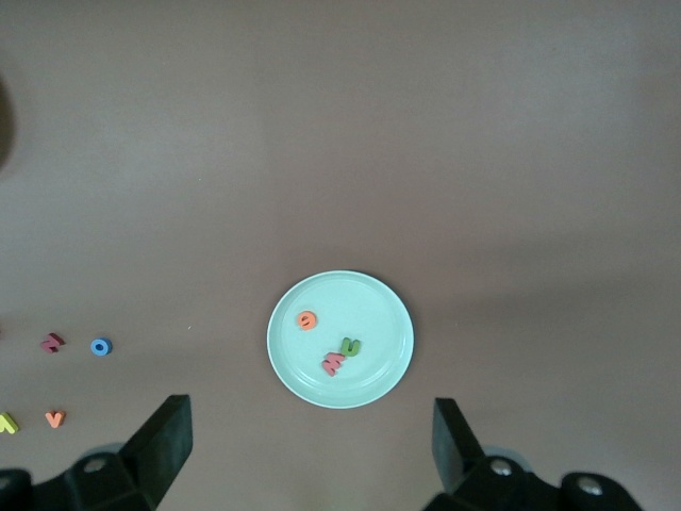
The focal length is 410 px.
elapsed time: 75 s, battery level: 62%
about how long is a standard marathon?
about 42 kilometers
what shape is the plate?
the plate is round.
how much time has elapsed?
75 s have elapsed.
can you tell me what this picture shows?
a plain grayish-brown surface seen from above, with a light teal plate holding a few small colorful letters, more letters off to the left, and black gripper jaws at the bottom.
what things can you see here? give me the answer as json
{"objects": ["plate", "small colorful letters", "black gripper jaws"]}
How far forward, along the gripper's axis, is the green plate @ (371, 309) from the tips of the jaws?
about 15.6 inches
